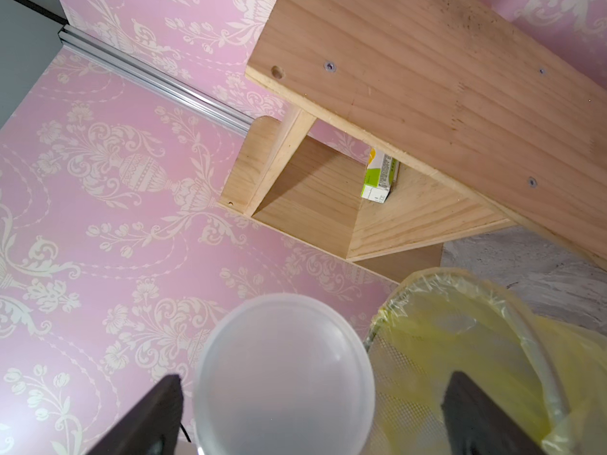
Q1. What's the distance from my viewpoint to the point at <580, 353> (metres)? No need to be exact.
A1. 0.20 m

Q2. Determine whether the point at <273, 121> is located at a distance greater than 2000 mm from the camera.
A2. nope

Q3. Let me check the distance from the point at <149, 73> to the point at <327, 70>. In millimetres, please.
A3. 670 mm

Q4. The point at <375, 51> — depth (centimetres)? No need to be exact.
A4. 27 cm

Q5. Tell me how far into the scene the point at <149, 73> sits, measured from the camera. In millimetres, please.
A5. 756 mm

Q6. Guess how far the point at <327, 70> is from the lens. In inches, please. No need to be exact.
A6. 10 in

